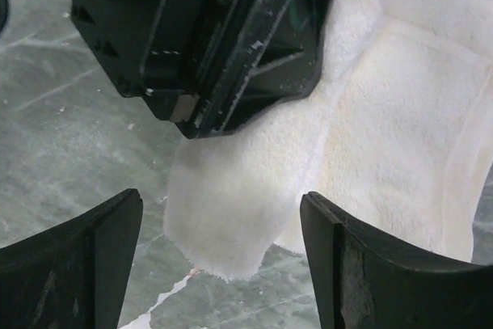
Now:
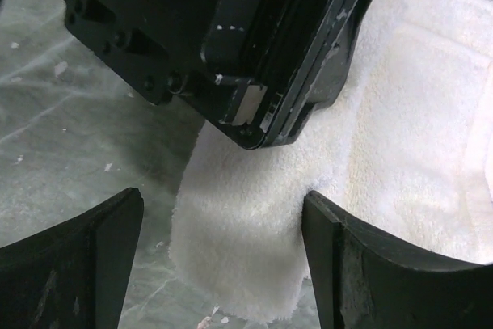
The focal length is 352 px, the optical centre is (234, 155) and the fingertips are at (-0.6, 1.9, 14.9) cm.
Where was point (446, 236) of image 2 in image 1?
[413, 227]
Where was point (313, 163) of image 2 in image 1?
[287, 148]
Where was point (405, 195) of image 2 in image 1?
[380, 185]
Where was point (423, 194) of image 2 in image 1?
[399, 186]
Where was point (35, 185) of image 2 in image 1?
[72, 133]
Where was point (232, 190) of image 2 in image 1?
[211, 166]
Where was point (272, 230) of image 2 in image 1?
[244, 203]
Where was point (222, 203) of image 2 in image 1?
[203, 176]
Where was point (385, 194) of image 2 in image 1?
[360, 182]
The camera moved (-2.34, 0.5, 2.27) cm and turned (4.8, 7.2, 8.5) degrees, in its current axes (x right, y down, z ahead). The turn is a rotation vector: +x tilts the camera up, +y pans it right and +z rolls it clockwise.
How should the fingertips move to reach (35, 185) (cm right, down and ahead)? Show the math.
Same point in image 1: (72, 133)
Lens distortion: small
With the camera's turn undone = (72, 133) rotated by (-4.8, -7.2, -8.5) degrees = (15, 191)
Shift in x = 15 - 35 = -20 px
Pixels from centre = 15 - 234 = -219 px
Depth = (focal length * move right - pixels from centre * move ahead) / shift = (352 * (-2.34) - (-219) * 2.27) / (-20) = (-823.68 - (-497.13)) / (-20) = -326.55 / (-20) = 16.3 cm
Right of the camera = (x - centre x) * depth / focal length = (35 - 234) * 16.3 / 352 = -9.2 cm
Down from the camera = (y - centre y) * depth / focal length = (185 - 155) * 16.3 / 352 = 1.4 cm
Offset = (right, down, depth) - fingertips = (-9.2, 1.4, 16.3) - (-0.6, 1.9, 14.9) = (-8.6, -0.5, 1.4) cm
Would closing now pinch that exact spot? no
